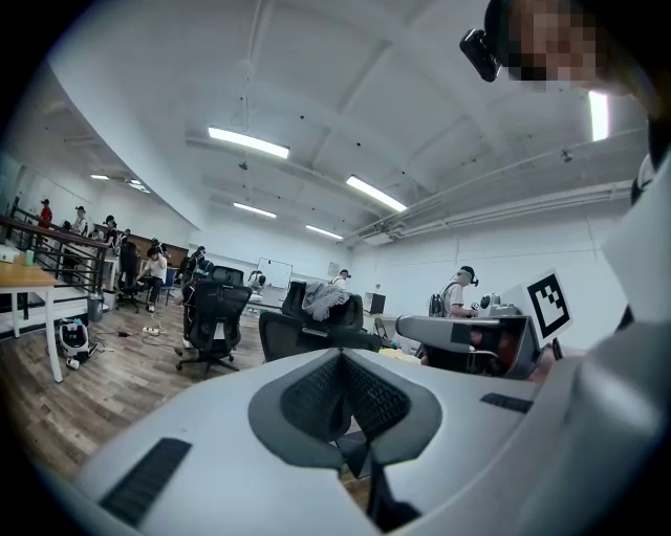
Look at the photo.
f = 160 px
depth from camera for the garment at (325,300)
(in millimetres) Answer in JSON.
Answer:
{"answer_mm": 471}
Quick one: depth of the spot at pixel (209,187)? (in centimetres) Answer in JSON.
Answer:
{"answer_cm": 360.4}
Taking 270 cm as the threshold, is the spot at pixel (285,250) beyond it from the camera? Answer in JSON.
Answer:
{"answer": true}
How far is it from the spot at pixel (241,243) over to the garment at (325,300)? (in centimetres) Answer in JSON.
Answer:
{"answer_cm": 545.4}
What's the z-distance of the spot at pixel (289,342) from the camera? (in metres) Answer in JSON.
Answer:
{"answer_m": 0.608}
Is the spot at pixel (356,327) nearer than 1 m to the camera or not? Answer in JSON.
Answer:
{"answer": true}
